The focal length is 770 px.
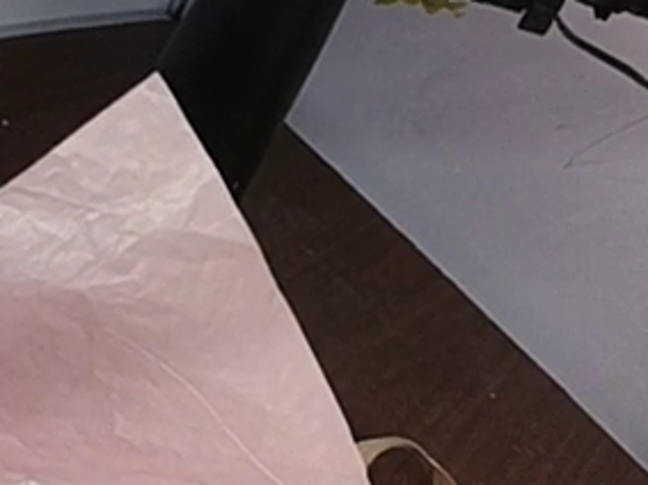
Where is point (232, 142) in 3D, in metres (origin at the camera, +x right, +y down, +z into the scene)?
(-0.055, -0.059, 0.454)

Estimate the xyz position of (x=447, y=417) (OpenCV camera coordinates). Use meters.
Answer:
(0.088, 0.125, 0.534)

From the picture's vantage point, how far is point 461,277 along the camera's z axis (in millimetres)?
728

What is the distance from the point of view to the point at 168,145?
9.94 inches

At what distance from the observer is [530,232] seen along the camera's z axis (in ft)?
2.23

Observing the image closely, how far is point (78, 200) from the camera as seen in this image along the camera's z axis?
0.24 meters

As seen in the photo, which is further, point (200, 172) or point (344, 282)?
point (344, 282)

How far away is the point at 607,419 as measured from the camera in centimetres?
68.6

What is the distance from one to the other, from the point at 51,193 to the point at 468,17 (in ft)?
1.67

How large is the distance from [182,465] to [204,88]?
0.702 ft

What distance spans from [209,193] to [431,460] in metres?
0.28

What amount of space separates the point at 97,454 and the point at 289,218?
0.33m

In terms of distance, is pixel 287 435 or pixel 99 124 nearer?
pixel 99 124

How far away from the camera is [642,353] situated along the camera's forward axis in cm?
65.1

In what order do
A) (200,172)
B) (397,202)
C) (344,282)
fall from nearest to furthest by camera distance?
1. (200,172)
2. (344,282)
3. (397,202)

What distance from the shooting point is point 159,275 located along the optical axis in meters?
0.26

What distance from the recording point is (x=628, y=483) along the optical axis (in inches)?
22.90

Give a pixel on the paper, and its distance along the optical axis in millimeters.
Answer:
(35, 351), 252 millimeters
